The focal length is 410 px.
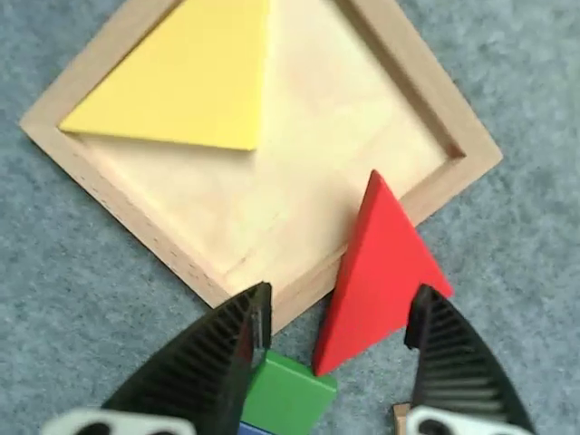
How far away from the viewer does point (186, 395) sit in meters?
0.08

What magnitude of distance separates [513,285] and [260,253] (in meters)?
0.11

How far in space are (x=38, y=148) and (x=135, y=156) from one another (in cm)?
3.6

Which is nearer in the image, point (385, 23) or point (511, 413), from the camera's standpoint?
point (511, 413)

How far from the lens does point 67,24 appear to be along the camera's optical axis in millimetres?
138

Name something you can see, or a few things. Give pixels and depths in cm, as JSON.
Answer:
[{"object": "yellow triangle", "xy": [192, 81], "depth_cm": 13.5}, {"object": "square wooden tray", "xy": [455, 133], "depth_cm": 14.3}, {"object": "red triangle", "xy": [376, 266], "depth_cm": 15.1}]

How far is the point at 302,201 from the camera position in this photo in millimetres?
157

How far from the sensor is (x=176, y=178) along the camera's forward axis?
15.4cm

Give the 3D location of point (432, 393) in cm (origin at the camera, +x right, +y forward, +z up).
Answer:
(2.6, 8.1, -3.5)

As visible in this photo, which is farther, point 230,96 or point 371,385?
point 371,385

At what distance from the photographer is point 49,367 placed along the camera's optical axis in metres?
0.18

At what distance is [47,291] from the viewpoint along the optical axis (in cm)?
17.0

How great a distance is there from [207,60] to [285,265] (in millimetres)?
81

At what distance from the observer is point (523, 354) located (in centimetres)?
18.3

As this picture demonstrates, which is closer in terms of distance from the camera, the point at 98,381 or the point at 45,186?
the point at 45,186

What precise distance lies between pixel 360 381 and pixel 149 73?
0.503 ft

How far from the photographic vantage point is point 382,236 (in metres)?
0.14

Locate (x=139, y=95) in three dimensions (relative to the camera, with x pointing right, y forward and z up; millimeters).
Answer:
(-54, 137, 41)
